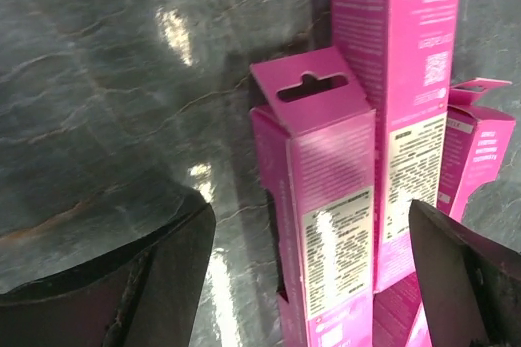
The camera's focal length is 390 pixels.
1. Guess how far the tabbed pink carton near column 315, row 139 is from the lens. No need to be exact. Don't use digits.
thirteen centimetres
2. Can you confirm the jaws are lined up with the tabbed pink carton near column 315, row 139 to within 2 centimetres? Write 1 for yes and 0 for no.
0
